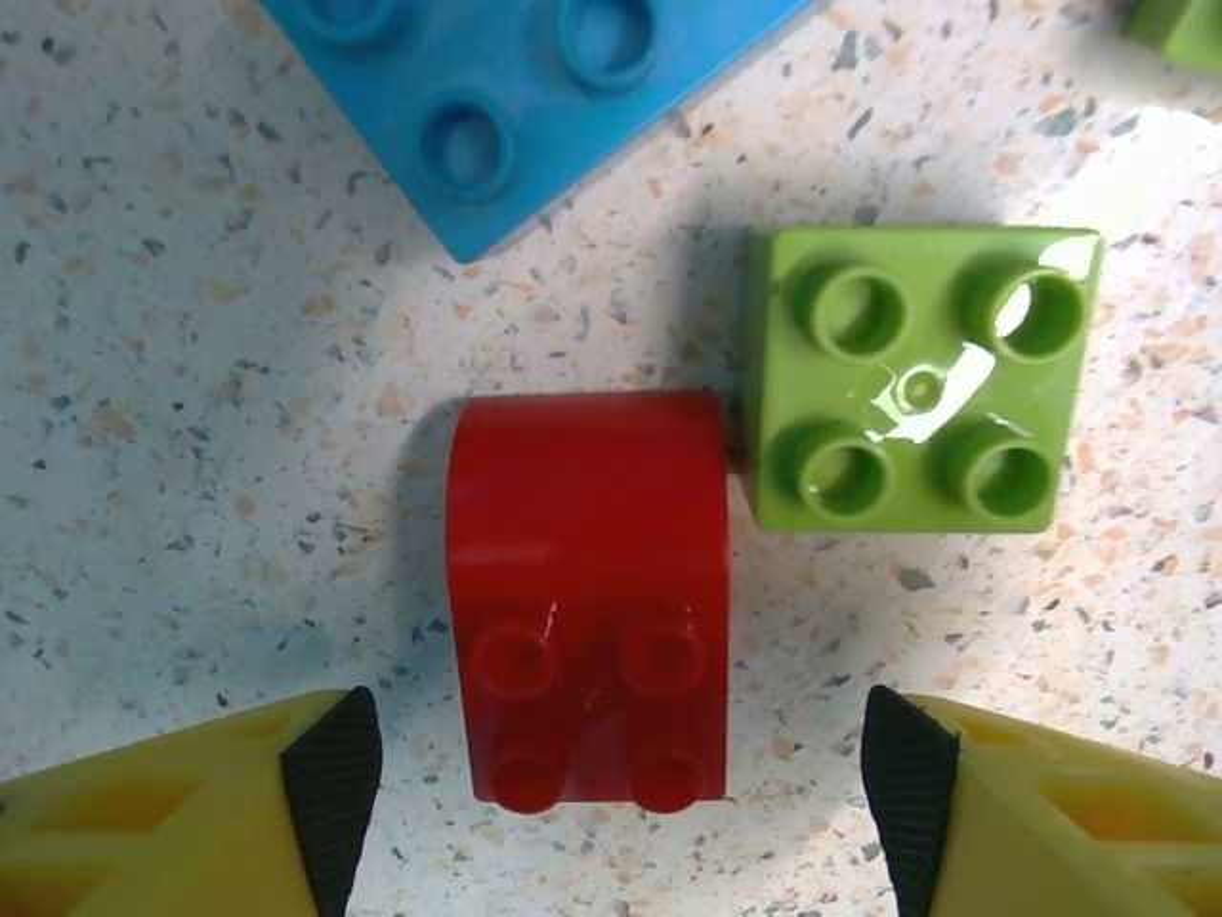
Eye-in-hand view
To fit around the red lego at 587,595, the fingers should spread 31 millimeters.
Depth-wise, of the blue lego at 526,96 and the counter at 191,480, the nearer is the blue lego.
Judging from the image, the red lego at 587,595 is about 50 millimeters long.
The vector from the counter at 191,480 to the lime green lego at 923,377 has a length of 93 millimeters.
